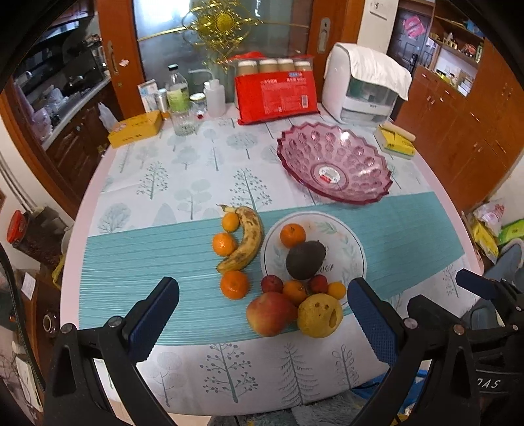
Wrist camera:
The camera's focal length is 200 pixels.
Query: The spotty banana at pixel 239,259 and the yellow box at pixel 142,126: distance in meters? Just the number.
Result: 0.528
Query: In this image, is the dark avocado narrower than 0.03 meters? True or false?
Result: False.
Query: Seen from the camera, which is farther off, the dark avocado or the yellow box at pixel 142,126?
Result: yellow box
